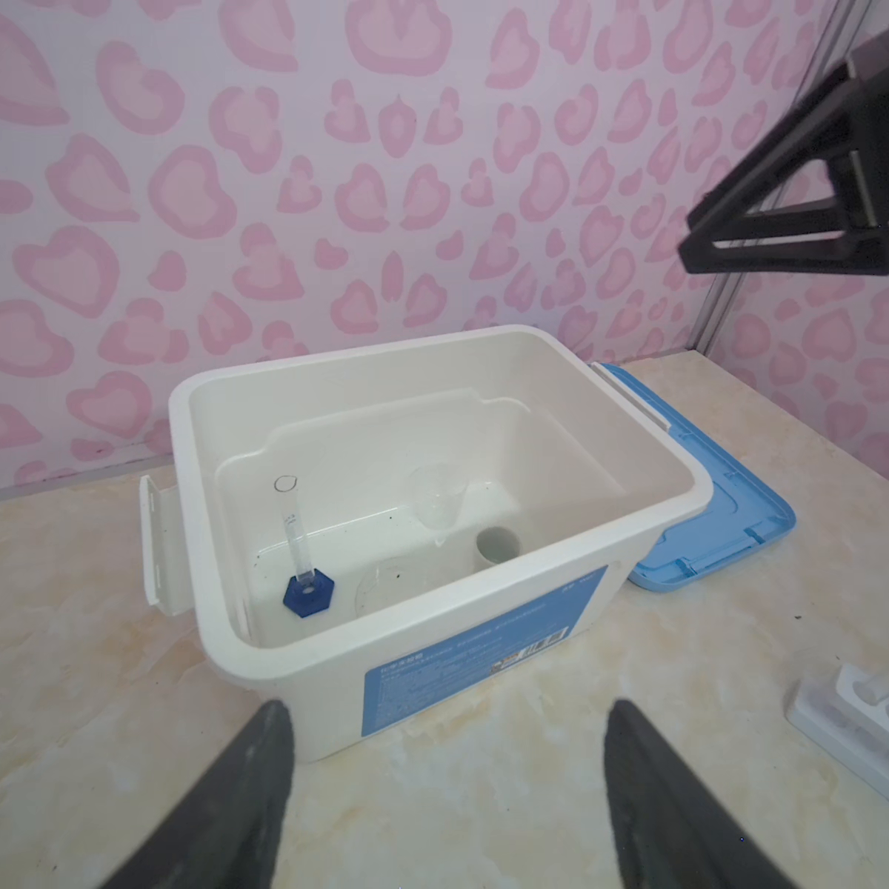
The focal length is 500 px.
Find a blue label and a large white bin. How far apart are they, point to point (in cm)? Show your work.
Blue label: pixel (430, 674), depth ≈ 31.6 cm
Large white bin: pixel (484, 399), depth ≈ 49.5 cm
Difference across the image ≈ 18.5 cm
Depth difference = 49.5 − 31.6 = 17.9 cm
Straight-line distance = √(difference across the image² + depth difference²) = √(18.5² + 17.9²) = 25.7 cm
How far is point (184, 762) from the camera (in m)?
0.334
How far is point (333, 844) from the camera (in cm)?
31.2
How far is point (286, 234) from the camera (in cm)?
49.7
